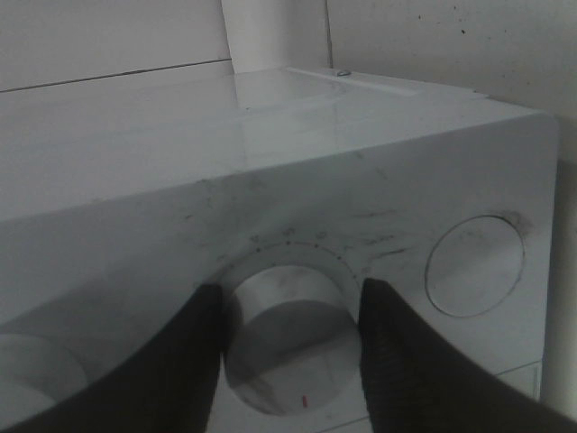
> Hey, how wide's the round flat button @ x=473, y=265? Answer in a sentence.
It's about 3.5 cm across.
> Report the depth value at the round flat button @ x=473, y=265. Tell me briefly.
14.4 cm.
